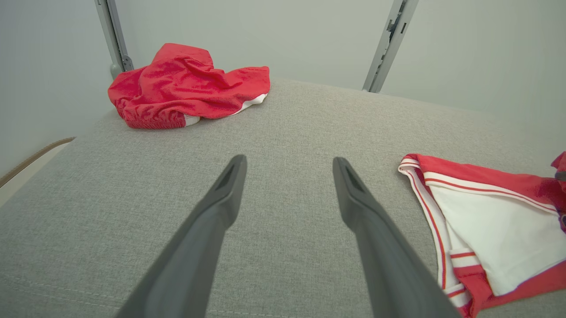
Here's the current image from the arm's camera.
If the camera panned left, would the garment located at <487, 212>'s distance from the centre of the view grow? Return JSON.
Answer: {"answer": "yes"}
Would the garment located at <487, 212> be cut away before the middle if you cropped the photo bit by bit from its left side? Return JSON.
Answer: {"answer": "no"}
